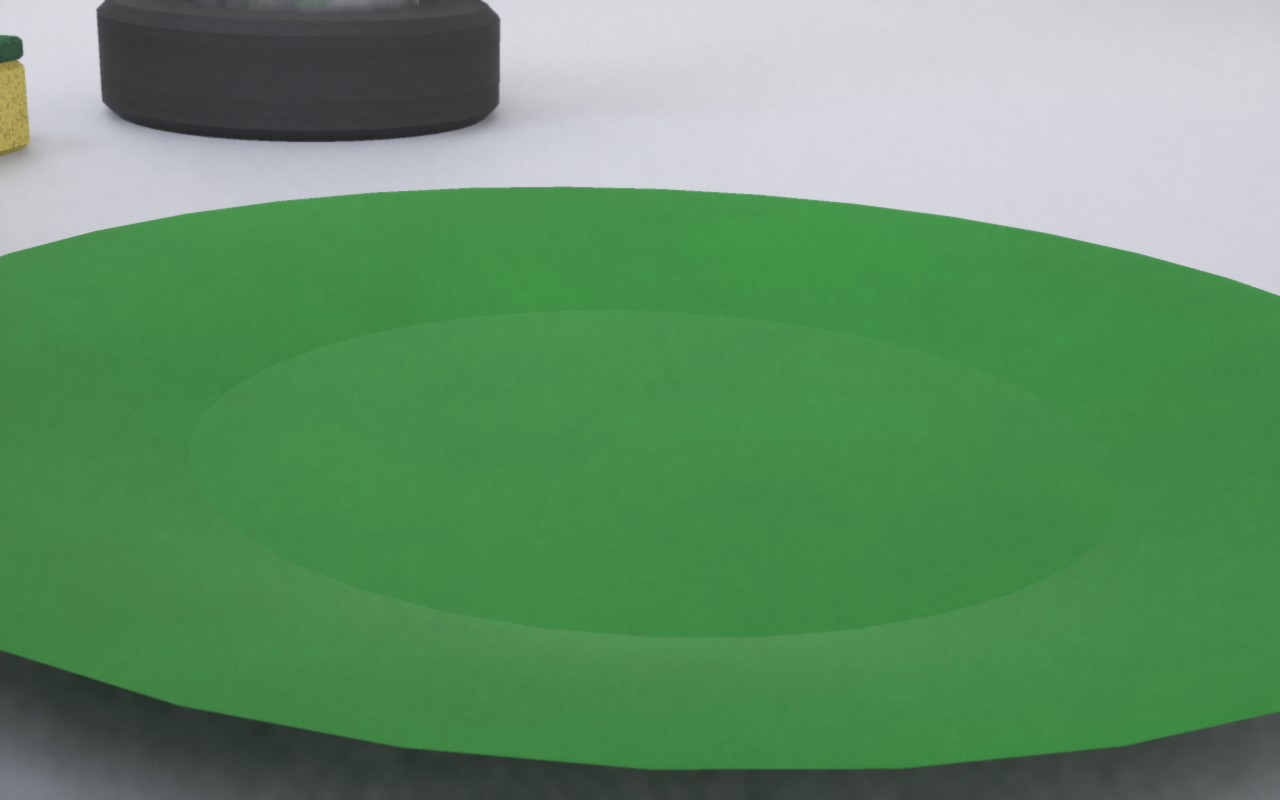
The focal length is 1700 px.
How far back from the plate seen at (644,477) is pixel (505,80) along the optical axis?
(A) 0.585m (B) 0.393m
B
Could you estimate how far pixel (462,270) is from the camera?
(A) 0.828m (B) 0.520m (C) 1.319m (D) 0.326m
D
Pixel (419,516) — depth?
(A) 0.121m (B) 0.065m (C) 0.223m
C
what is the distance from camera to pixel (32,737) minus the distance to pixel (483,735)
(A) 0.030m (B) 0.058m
A
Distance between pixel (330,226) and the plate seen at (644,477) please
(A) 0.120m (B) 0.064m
A
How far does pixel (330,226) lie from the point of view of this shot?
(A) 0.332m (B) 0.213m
A
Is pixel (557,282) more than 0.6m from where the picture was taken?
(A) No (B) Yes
A
